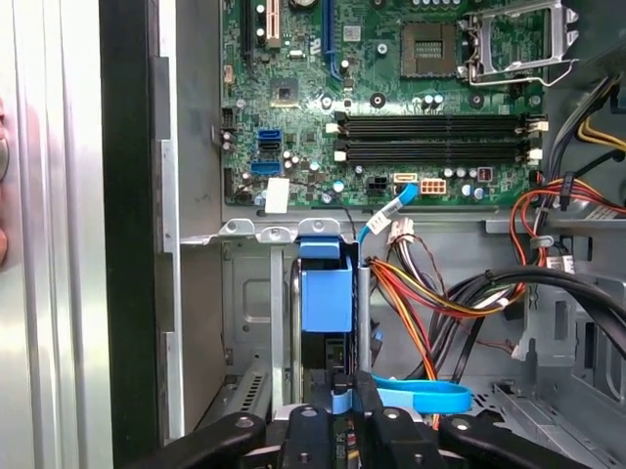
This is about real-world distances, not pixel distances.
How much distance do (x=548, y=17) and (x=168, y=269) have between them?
0.314m

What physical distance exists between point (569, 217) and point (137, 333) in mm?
276

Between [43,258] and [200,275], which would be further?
[43,258]

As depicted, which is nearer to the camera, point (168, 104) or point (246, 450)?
point (246, 450)

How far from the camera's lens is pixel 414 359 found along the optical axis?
320 millimetres

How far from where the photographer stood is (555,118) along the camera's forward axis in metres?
0.303

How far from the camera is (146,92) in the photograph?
0.480 ft

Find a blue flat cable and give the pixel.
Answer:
(421, 396)

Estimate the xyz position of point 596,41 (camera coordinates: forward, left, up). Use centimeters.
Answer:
(25.0, -18.5, 12.9)

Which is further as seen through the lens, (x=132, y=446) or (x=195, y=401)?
(x=195, y=401)

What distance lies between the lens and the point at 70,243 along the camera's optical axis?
33.0 cm

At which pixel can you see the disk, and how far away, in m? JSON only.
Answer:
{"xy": [326, 298], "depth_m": 0.164}

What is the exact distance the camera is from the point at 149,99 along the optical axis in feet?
0.486

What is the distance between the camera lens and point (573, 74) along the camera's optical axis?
0.279 meters

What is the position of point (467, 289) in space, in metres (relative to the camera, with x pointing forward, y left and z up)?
(0.266, -0.106, -0.035)

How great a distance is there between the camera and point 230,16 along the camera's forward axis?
0.300 m

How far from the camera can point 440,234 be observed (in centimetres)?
31.2

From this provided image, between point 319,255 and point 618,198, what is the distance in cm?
28.3

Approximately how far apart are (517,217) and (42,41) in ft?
1.358
